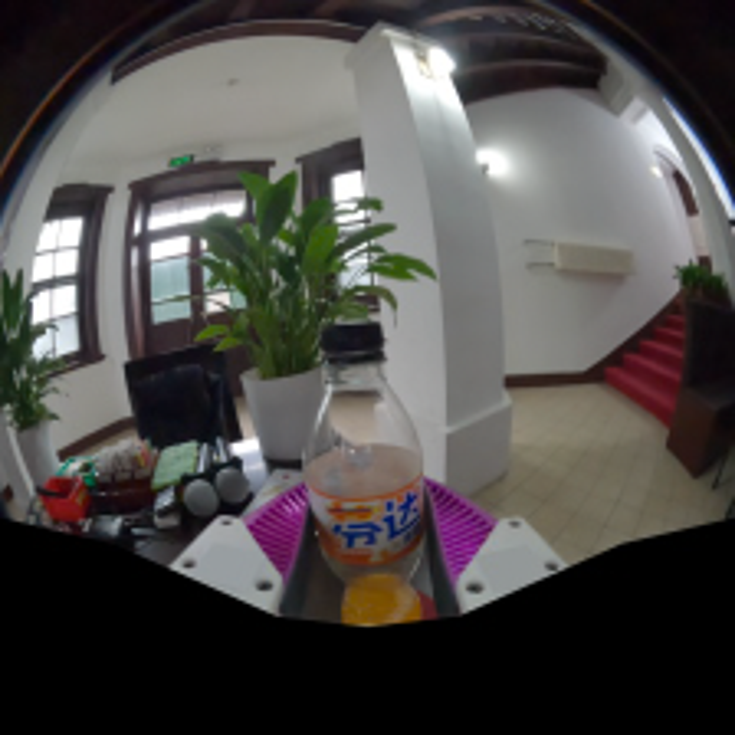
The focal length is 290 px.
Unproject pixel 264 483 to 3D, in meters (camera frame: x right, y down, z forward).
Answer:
(-0.170, 0.191, 0.415)

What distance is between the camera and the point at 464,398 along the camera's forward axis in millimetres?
1196

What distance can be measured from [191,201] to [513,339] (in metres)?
4.324

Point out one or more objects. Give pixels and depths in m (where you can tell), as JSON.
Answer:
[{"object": "low table", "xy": [172, 539], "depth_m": 0.250}, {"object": "large potted plant", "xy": [296, 280], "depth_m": 0.495}, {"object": "red staircase", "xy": [674, 356]}, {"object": "clear plastic bottle", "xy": [362, 461]}, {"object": "white pillar", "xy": [428, 231], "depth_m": 1.023}]

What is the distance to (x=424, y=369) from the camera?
1.209 meters

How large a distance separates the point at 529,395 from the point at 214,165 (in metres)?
4.416

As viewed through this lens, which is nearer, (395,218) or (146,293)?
(395,218)

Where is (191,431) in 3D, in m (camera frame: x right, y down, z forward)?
(-0.570, 0.211, 0.777)

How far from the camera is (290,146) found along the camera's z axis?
9.587 ft

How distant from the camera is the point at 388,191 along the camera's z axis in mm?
1133

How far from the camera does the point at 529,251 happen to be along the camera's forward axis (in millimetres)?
2393

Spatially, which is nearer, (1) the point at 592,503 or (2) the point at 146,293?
(1) the point at 592,503

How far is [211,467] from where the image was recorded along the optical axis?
1.179ft

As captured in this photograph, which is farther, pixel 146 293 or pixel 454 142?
pixel 146 293

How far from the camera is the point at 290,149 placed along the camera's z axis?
9.632 feet

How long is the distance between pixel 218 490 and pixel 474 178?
1.471 m

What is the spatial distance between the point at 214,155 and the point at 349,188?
1.943 metres

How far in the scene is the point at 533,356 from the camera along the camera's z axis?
2.617m
